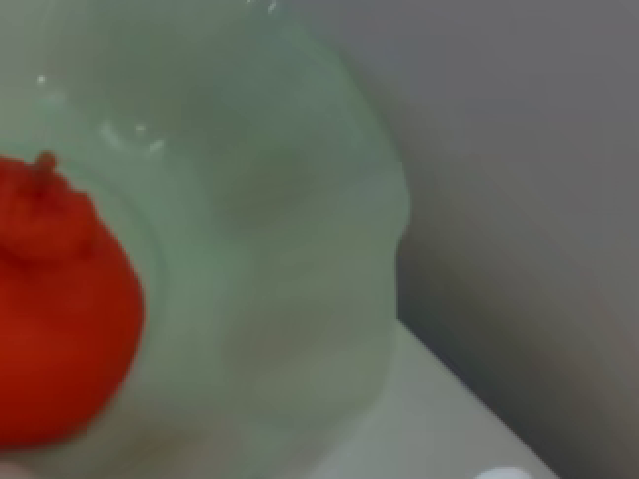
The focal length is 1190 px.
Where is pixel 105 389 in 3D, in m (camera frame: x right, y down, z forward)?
(-0.058, 0.040, 0.317)

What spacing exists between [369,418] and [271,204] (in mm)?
77

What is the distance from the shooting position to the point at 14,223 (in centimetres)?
29.6

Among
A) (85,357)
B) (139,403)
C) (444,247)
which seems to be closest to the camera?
(85,357)

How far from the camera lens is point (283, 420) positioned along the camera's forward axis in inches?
13.35

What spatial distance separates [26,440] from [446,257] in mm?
160

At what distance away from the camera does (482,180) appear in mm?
378

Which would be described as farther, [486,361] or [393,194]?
[486,361]

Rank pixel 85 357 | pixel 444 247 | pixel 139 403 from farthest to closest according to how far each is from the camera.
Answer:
pixel 444 247 > pixel 139 403 > pixel 85 357

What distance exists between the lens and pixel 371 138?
0.388 meters

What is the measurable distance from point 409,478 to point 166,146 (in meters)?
0.136

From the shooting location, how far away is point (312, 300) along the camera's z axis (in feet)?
1.189

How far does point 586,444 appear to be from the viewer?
40.8 centimetres

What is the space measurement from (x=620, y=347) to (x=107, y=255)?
6.40 inches

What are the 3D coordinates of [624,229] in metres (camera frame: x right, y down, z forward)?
(0.087, -0.003, 0.354)

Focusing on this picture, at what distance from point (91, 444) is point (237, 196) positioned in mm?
98

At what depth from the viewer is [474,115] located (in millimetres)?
367

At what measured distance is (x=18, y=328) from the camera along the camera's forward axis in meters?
0.298

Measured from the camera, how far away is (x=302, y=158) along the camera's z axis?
38.2 centimetres

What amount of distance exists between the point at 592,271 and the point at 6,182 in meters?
0.178

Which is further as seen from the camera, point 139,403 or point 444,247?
point 444,247

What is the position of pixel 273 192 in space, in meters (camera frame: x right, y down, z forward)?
(-0.015, -0.015, 0.385)
